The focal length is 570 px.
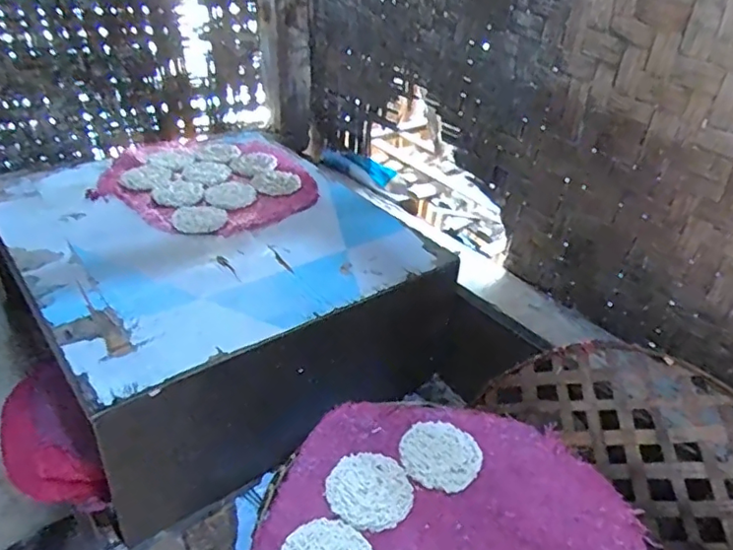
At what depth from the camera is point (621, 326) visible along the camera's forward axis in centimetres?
93.1

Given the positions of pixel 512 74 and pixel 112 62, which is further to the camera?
pixel 112 62

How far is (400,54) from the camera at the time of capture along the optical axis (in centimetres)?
114.2

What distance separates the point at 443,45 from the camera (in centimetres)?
103.3

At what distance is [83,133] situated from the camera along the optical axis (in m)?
1.162

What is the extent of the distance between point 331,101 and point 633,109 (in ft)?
2.548

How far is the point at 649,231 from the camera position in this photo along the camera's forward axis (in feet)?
2.718

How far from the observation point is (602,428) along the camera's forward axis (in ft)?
2.306

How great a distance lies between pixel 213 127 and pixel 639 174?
94.1cm

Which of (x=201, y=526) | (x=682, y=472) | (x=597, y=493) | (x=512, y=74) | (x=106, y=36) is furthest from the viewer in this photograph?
(x=106, y=36)

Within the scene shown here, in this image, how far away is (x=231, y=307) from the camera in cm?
69.8

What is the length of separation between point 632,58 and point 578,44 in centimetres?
8.5

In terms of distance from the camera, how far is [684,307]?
0.836 metres

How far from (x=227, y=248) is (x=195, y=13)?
27.52 inches

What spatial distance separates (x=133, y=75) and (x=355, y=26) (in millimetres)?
490

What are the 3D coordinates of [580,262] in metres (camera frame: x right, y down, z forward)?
(0.356, -0.020, 0.956)

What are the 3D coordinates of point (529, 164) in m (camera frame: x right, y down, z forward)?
(0.278, -0.189, 0.980)

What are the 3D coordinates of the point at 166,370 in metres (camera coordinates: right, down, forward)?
(-0.210, 0.100, 0.596)

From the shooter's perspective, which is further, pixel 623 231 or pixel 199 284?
pixel 623 231

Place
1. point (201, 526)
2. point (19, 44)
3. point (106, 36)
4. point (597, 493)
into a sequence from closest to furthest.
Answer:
point (597, 493) → point (201, 526) → point (19, 44) → point (106, 36)

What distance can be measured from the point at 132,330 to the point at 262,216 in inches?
11.98

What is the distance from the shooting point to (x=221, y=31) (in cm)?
127.5

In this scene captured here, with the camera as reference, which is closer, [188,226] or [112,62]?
[188,226]
